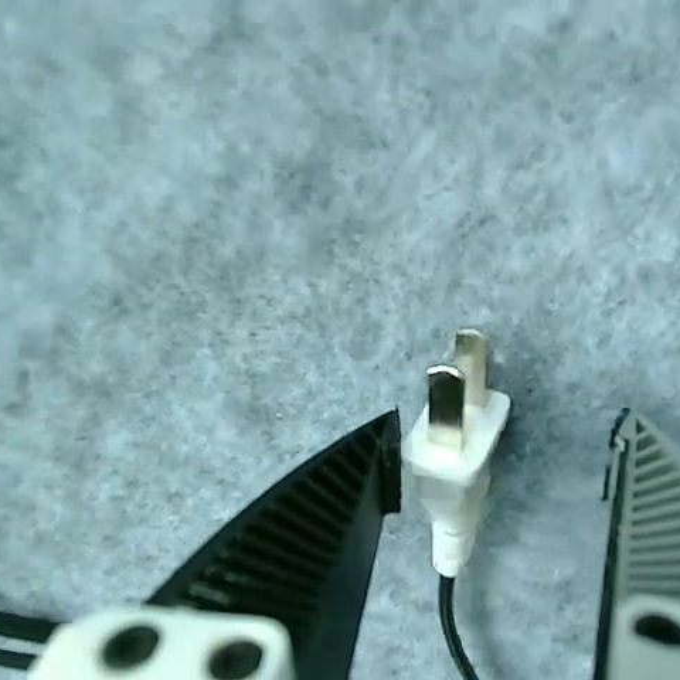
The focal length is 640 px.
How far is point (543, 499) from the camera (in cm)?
14.0
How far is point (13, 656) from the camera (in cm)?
16.7
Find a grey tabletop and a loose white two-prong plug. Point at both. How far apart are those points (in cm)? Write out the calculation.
Grey tabletop: at (196, 170), depth ≈ 10.8 cm
Loose white two-prong plug: at (458, 451), depth ≈ 11.8 cm
Gap across the image ≈ 6.6 cm
Depth gap = 11.8 - 10.8 = 1.0 cm
Straight-line distance = sqrt(gap across the image^2 + depth gap^2) = sqrt(6.6^2 + 1.0^2) = 6.7 cm
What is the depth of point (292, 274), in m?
0.117
